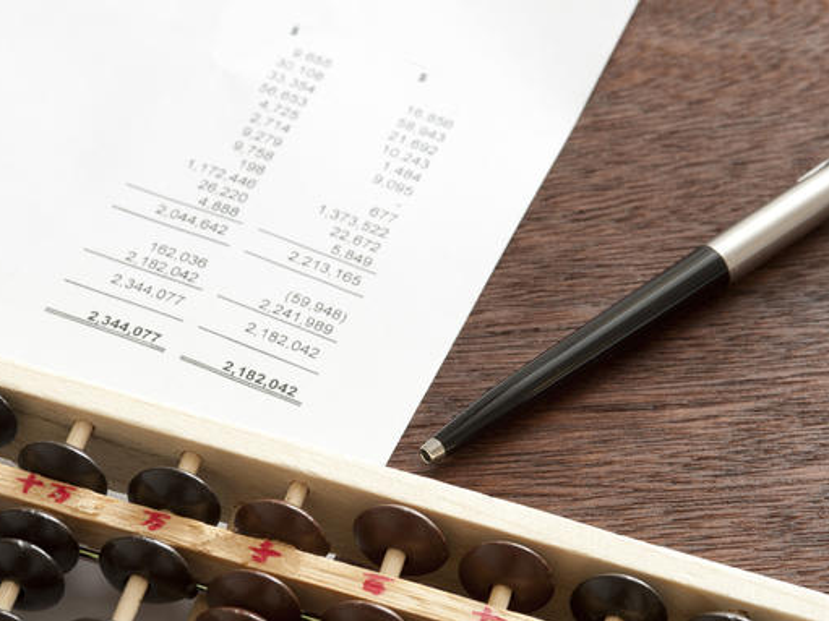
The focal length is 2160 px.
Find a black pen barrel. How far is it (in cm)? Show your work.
Pixel: (591, 342)
Edges: (438, 440), (721, 258)
Size in pixels = √((721 - 438)² + (440 - 258)²) = 336 px
True size ≈ 7.3 cm
Depth = focal length · true size / size in pixels = 2160 · 7.3 / 336 = 46.9 cm
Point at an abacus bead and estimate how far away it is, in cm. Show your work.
Pixel: (508, 574)
Edges: (463, 560), (552, 587)
Size in pixels = √((552 - 463)² + (587 - 560)²) = 93 px
True size ≈ 1.8 cm
Depth = focal length · true size / size in pixels = 2160 · 1.8 / 93 = 41.8 cm
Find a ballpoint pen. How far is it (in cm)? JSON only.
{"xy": [680, 282], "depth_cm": 47.5}
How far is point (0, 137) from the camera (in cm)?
49.2
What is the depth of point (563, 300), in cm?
48.1
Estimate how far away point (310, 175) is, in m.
0.493
